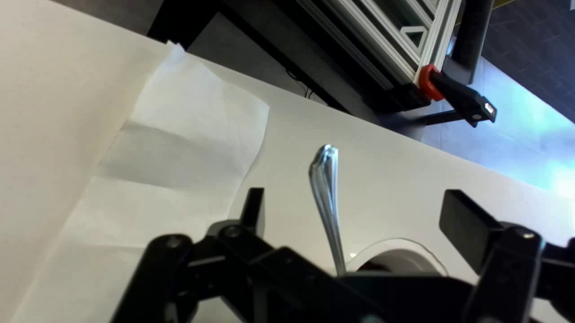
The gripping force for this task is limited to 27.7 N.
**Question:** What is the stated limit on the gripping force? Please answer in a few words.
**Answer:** 27.7 N

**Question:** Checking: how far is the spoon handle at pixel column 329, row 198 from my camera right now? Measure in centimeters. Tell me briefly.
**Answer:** Roughly 15.3 cm.

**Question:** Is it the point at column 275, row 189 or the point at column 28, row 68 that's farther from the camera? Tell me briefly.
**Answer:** The point at column 275, row 189.

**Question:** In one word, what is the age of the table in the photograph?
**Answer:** Unknown

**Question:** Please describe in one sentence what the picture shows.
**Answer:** A black gripper is positioned above a white table, on which a shiny metal utensil rests in a round white container near a sheet of white paper, with a metal frame and a red and black clamp-like tool beyond the table's edge.

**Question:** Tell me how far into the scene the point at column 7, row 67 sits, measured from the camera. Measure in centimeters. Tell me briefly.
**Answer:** 16.1 cm, roughly.

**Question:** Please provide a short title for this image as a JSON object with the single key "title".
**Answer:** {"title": "Gripper Above a White Table with a Metal Utensil"}

